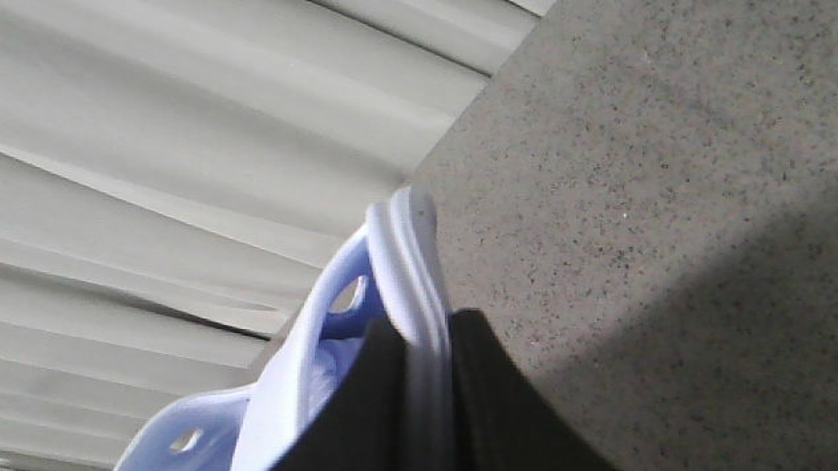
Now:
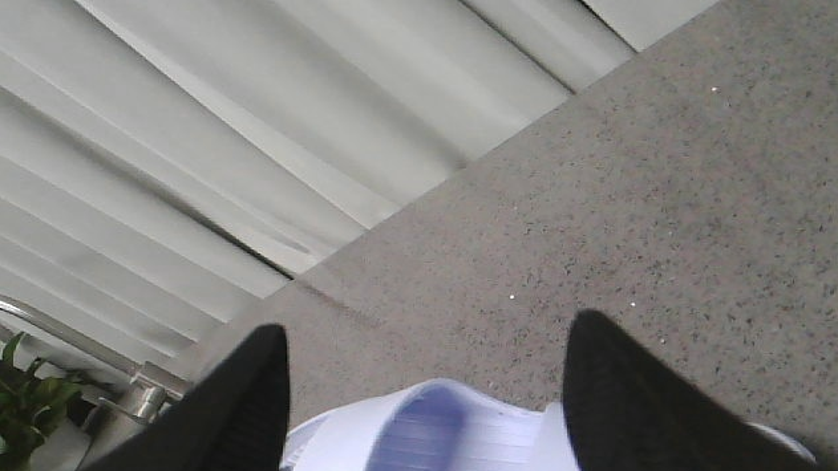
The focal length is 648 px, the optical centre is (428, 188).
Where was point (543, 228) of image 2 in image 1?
[496, 235]
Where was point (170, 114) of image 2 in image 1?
[80, 216]
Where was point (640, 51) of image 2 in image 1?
[544, 15]
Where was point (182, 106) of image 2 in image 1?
[90, 204]
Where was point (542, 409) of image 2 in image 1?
hidden
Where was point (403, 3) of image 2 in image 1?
[280, 34]
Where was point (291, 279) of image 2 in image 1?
[268, 340]
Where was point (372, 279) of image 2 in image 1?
hidden
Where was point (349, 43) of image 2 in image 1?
[241, 90]
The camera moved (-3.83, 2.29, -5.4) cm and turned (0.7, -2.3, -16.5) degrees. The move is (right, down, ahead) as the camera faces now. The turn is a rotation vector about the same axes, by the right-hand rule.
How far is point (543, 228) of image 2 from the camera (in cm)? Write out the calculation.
In image 1: (496, 235)
Lens distortion: small
Corrected for the turn = (496, 235) rotated by (-0.7, 2.3, 16.5) degrees = (505, 264)
Shift in x = 505 − 543 = -38 px
Pixels from centre = 505 − 428 = 77 px
Depth = (focal length × move right − pixels from centre × move ahead) / shift = (648 × (-3.83) − 77 × (-5.4)) / (-38) = (-2481.84 − (-415.8)) / (-38) = -2066.04 / (-38) = 54.4 cm
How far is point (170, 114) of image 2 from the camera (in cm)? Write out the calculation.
In image 1: (80, 216)
Lens distortion: small
Corrected for the turn = (80, 216) rotated by (-0.7, 2.3, 16.5) degrees = (118, 129)
Shift in x = 118 − 170 = -52 px
Pixels from centre = 118 − 428 = -310 px
Depth = (focal length × move right − pixels from centre × move ahead) / shift = (648 × (-3.83) − (-310) × (-5.4)) / (-52) = (-2481.84 − 1674) / (-52) = -4155.84 / (-52) = 79.9 cm
